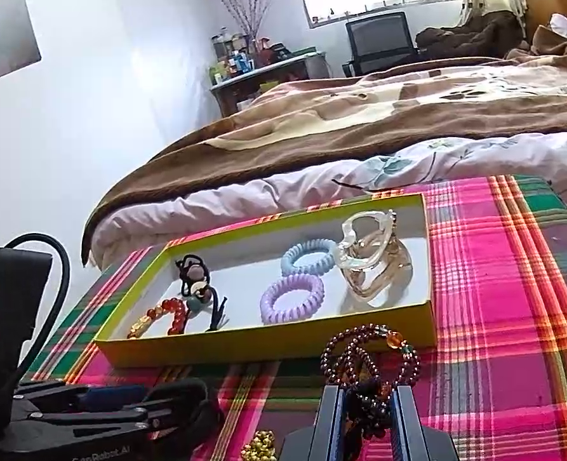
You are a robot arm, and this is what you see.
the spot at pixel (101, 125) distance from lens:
1.79 m.
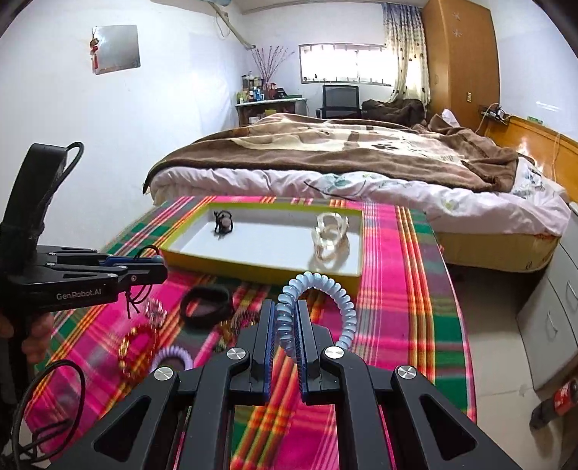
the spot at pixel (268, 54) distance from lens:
2.35 m.
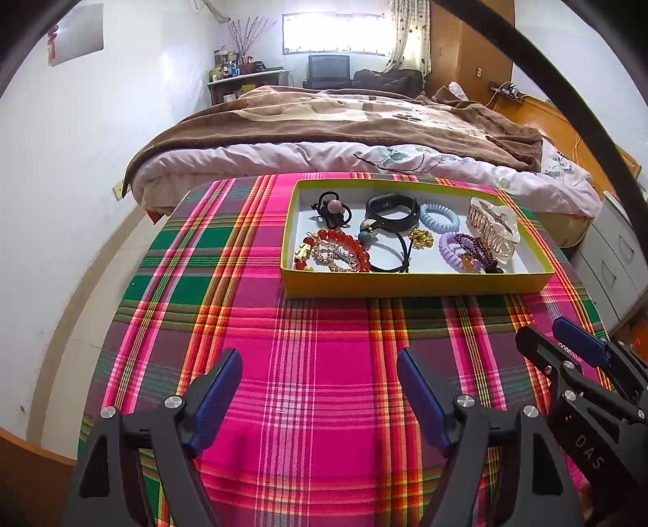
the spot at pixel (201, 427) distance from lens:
0.06 m.
